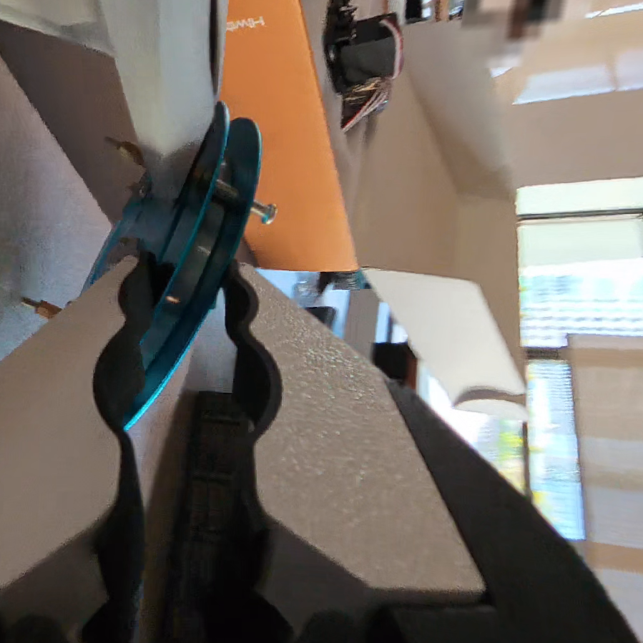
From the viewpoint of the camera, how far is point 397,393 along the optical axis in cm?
9.7

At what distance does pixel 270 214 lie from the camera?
0.171m

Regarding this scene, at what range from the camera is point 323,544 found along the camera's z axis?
0.070 metres

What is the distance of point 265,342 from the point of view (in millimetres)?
103

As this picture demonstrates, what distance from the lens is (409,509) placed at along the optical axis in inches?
3.04

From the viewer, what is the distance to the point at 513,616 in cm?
6.8

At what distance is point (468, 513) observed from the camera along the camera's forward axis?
0.258 ft
